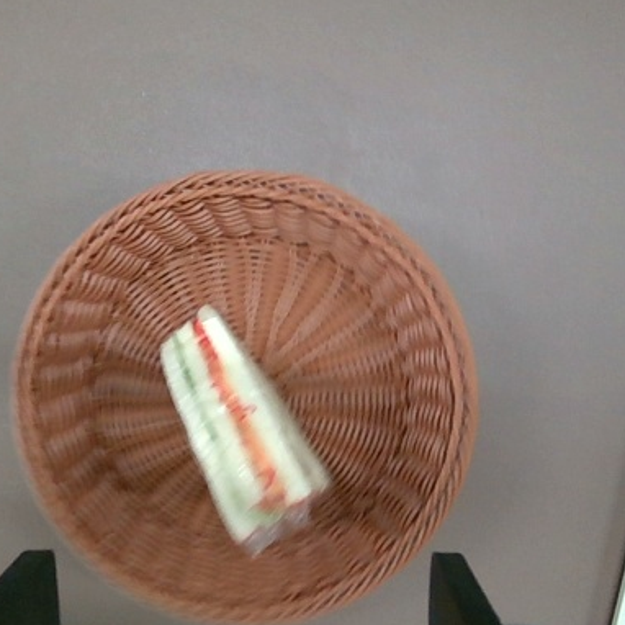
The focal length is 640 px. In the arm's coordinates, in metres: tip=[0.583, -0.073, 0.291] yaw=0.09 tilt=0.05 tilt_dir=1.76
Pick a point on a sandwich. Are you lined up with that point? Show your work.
Sandwich: at (238, 426)
Going straight down, the gripper lands at: (274, 410)
Gap right in the picture ≈ -0.020 m
Gap up in the picture ≈ -0.007 m
Picture right, in the arm's axes = (cos(yaw), sin(yaw)) = (cos(0.09), sin(0.09)) = (0.996, 0.090)
Picture up, in the arm's axes = (-sin(yaw), cos(yaw)) = (-0.090, 0.996)
Move = gap right × picture right + gap up × picture up = -0.020 × (0.996, 0.090) + (-0.007) × (-0.090, 0.996) = (-0.019, -0.009) m
Target = tip + move = (0.583, -0.073) + (-0.019, -0.009) = (0.564, -0.082) m
Length of the move = √((-0.019)² + (-0.009)²) = 0.021 m
Lined up (within 0.02 m)? 0.021 ≥ 0.02, so no
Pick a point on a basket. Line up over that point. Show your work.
Basket: at (95, 285)
Going straight down, the gripper lands at: (274, 410)
Gap right in the picture ≈ -0.115 m
Gap up in the picture ≈ 0.073 m
Picture right, in the arm's axes = (cos(yaw), sin(yaw)) = (cos(0.09), sin(0.09)) = (0.996, 0.090)
Picture up, in the arm's axes = (-sin(yaw), cos(yaw)) = (-0.090, 0.996)
Move = gap right × picture right + gap up × picture up = -0.115 × (0.996, 0.090) + 0.073 × (-0.090, 0.996) = (-0.121, 0.062) m
Target = tip + move = (0.583, -0.073) + (-0.121, 0.062) = (0.462, -0.011) m
Length of the move = √((-0.121)² + 0.062²) = 0.136 m
Lined up already (within 0.02 m)? 0.136 ≥ 0.02, so no
